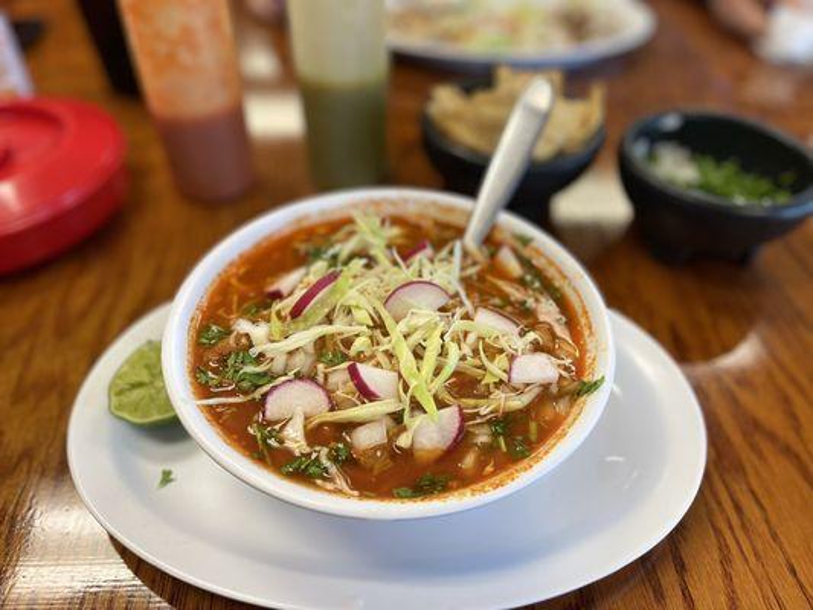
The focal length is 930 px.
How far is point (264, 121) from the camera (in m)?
0.655
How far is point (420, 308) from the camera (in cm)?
38.9
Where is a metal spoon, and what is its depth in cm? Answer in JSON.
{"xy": [510, 160], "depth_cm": 45.4}
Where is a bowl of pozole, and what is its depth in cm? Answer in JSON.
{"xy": [386, 354], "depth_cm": 37.5}
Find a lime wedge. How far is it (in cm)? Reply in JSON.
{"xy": [141, 389], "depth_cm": 40.4}
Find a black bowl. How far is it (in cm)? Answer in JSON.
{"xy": [705, 212], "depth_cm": 47.4}
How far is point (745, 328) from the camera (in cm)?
48.4
